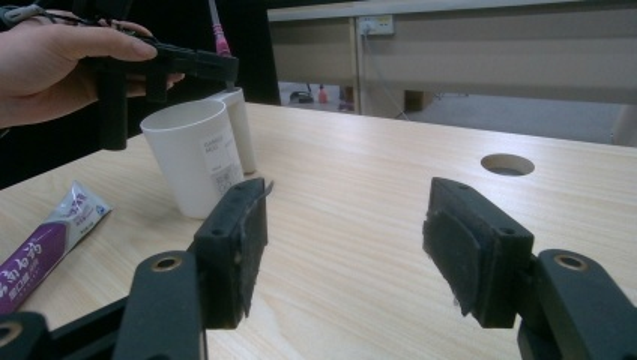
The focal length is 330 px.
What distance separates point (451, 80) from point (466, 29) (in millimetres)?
225

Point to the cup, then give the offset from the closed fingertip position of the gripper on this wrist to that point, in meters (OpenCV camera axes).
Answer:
[197, 156], offset (-0.112, -0.027, 0.169)

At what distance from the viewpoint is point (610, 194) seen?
281mm

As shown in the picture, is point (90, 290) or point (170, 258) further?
point (90, 290)

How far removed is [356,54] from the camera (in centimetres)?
167.6

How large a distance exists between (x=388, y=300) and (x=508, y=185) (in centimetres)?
18.2

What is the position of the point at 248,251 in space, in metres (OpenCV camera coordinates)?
(-0.017, 0.018, 0.081)

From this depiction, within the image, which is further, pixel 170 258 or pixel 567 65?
pixel 567 65

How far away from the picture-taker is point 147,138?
0.917ft

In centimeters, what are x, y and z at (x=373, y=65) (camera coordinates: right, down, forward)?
(28.7, -59.5, 168.8)

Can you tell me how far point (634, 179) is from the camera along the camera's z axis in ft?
0.966

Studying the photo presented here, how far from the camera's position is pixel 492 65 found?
1379 mm

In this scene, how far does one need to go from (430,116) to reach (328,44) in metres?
0.904

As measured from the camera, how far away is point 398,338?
19.2 cm

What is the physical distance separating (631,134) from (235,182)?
1634mm

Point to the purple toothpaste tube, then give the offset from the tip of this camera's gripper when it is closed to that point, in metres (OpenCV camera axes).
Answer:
(44,243), offset (-0.236, 0.047, 0.156)

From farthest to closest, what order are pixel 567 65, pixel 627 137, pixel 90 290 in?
pixel 627 137
pixel 567 65
pixel 90 290

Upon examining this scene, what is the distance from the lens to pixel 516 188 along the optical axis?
30.4cm

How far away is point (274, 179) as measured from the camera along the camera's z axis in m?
0.372
